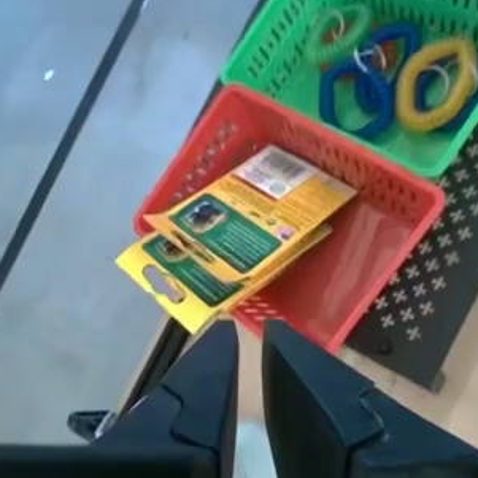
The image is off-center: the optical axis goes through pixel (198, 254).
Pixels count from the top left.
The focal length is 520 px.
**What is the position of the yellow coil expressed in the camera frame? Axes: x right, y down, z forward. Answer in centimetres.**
(13.4, -8.0, 30.6)

